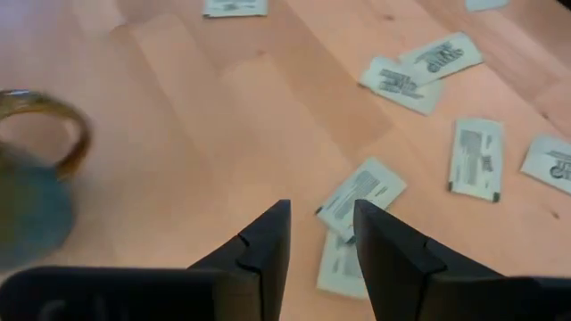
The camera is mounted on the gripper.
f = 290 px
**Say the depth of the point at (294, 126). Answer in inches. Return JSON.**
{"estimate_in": 9.3}

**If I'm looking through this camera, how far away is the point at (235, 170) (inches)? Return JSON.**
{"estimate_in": 9.1}

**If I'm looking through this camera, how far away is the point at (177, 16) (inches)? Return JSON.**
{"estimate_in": 11.3}

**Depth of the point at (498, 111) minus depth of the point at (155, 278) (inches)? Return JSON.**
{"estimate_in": 7.4}

